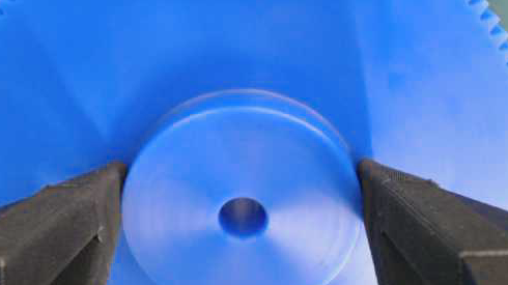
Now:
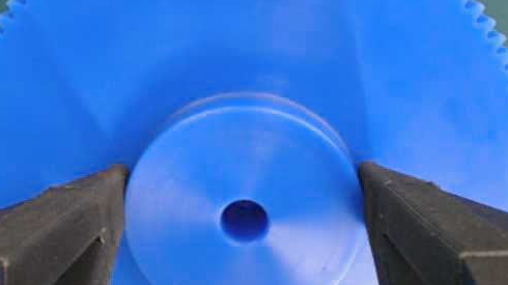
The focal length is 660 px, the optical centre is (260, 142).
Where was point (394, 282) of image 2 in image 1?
on the gripper
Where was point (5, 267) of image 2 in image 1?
on the gripper
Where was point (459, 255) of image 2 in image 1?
on the gripper
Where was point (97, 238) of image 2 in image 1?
on the gripper
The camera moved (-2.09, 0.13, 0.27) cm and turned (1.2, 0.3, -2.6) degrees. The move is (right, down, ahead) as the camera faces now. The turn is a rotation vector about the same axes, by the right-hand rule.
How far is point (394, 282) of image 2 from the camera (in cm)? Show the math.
In image 1: it moves with the camera, so can't triangulate
Depth by eye ~ 13.6 cm
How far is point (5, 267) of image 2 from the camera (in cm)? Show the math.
In image 1: it moves with the camera, so can't triangulate
Depth by eye ~ 10.0 cm
